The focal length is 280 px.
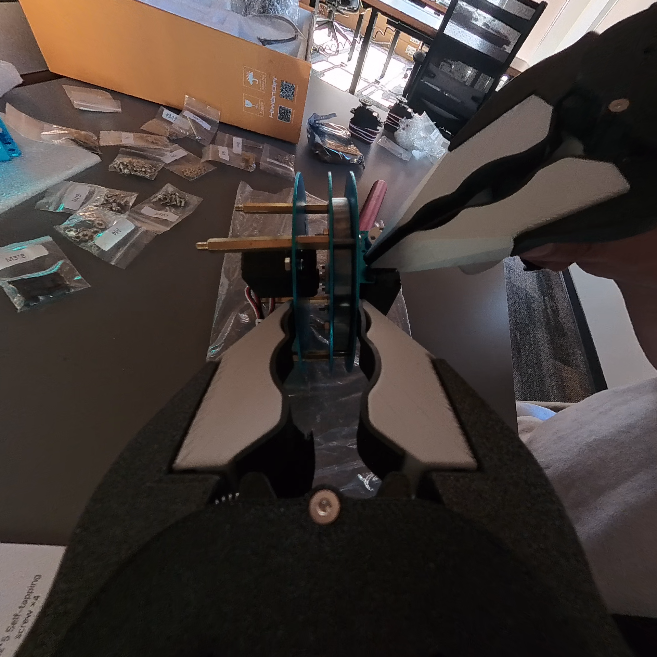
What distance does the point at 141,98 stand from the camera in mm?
337

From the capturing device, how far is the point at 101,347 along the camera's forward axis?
6.94 inches

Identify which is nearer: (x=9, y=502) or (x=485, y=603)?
(x=485, y=603)

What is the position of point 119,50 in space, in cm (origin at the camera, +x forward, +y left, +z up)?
(29.9, 22.7, 30.2)

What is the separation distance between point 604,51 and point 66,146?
386 mm

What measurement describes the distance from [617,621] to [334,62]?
432.4 centimetres

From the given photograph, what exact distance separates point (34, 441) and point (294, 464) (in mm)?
137

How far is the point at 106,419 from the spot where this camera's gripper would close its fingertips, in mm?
142

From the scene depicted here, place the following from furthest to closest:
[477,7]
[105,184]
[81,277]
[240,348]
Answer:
[477,7] → [105,184] → [81,277] → [240,348]

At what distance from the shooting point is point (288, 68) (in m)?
0.314

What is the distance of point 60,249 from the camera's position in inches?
7.90

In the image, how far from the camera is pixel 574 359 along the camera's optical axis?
155.2 cm

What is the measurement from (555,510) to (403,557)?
3.4cm

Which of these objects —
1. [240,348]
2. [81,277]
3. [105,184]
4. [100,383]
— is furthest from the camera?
[105,184]

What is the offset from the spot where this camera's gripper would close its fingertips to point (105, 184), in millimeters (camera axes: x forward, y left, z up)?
(96, 201, 115)

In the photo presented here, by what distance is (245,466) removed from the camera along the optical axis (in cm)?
6.4

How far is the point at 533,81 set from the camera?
0.412ft

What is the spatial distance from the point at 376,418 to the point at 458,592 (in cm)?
3.6

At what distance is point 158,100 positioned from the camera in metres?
0.335

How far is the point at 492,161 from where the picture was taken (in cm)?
12.5

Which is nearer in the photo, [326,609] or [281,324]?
[326,609]

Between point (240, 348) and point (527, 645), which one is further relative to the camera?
point (240, 348)

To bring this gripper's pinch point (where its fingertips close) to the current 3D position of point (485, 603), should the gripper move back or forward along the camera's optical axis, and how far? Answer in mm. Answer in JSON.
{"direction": "back", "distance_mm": 112}

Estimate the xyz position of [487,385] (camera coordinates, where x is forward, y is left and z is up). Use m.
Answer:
(0.253, -0.146, -0.053)

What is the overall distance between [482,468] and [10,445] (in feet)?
0.697

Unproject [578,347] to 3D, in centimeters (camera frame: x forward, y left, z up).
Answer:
(162.3, -147.2, -11.2)

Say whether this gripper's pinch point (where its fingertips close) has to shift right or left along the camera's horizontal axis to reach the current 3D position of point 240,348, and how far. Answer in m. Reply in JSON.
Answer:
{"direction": "left", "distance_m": 0.031}
